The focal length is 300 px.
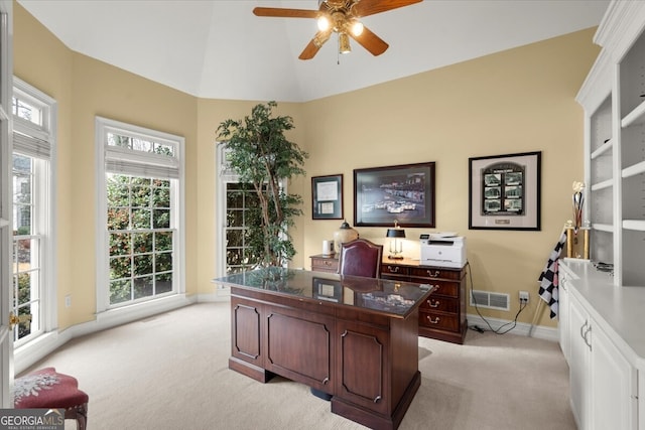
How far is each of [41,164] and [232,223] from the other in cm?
242

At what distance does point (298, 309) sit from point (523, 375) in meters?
2.05

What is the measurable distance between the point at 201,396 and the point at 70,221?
8.60 feet

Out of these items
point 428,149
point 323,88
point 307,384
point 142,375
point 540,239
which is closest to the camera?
point 307,384

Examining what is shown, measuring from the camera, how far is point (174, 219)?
4.56m

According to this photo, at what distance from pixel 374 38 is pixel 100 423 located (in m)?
3.49

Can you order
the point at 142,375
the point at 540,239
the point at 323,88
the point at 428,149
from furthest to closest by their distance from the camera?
the point at 323,88
the point at 428,149
the point at 540,239
the point at 142,375

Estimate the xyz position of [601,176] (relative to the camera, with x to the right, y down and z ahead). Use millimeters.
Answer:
(2719, -374, 2932)

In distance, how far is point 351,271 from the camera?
10.2 ft

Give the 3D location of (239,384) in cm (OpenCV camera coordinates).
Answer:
(-69, 141, 250)

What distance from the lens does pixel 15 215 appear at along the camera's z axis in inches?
115

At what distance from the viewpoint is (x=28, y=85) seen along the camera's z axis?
2783 mm

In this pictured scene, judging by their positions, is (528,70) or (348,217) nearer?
(528,70)

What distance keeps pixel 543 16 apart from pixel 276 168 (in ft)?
11.5

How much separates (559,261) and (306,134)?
385cm

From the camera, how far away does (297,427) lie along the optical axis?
199 cm

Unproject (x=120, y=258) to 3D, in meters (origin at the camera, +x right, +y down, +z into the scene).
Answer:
(-2.69, 0.58, 4.00)

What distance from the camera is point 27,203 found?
3016mm

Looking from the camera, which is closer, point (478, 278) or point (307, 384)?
point (307, 384)

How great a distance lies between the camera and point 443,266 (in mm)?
3322

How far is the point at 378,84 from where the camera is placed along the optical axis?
437cm

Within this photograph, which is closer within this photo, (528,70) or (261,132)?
(528,70)

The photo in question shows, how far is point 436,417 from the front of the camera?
2.07 meters
